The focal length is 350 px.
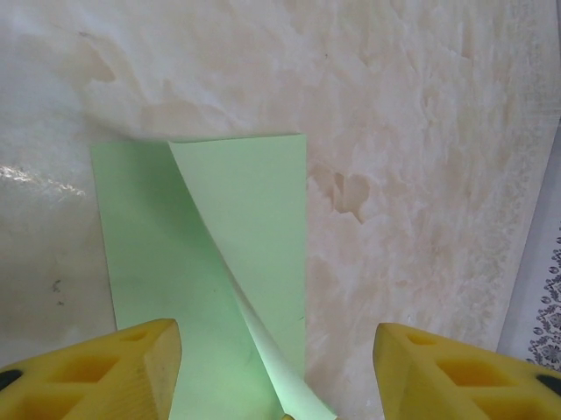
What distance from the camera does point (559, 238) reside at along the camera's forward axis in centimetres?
65.6

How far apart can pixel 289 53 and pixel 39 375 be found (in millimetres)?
146

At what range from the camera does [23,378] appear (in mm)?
62

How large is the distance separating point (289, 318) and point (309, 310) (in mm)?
17

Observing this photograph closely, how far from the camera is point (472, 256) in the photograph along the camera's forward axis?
409 mm

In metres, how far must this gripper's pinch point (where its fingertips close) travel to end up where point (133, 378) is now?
0.04

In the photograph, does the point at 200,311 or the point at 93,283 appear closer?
the point at 93,283

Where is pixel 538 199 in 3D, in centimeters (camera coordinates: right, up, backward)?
(53.4, 2.6, -69.0)

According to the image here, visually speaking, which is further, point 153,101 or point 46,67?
point 153,101

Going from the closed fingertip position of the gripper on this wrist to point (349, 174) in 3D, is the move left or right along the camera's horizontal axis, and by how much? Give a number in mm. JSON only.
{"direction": "right", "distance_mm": 43}

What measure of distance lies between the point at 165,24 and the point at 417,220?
23.6 cm

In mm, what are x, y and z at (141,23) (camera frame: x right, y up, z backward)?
(-43, 61, -109)

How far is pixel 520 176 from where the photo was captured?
0.52 metres

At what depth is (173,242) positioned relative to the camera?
0.426 ft

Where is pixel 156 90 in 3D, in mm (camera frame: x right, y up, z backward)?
(-40, 42, -116)

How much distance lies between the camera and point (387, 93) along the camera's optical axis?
0.22m

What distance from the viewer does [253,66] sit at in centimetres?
14.3

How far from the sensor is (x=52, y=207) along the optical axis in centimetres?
10.1

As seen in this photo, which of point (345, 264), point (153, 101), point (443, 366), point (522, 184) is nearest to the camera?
point (443, 366)

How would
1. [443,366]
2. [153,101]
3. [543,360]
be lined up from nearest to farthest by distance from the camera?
[443,366] < [153,101] < [543,360]

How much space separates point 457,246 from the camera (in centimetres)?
36.1

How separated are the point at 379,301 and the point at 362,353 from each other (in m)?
0.04

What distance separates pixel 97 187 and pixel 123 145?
16mm

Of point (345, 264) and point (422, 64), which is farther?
point (422, 64)

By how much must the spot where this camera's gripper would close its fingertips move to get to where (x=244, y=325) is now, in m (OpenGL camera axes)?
(-0.015, -0.019, -0.069)

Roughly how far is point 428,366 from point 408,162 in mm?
207

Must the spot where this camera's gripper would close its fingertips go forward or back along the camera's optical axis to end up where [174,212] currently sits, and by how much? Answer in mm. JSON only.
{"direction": "forward", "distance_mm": 35}
